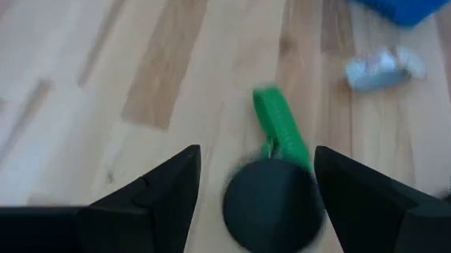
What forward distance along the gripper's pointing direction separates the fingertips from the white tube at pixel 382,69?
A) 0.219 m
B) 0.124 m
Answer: B) 0.124 m
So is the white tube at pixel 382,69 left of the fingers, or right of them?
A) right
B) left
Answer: A) right
